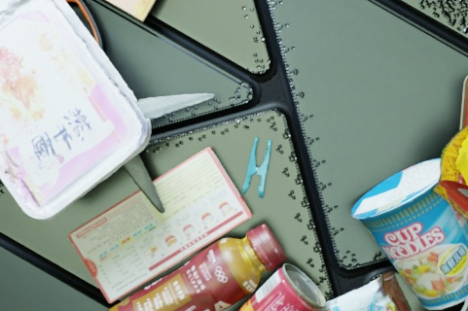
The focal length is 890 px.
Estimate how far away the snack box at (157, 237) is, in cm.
82.9
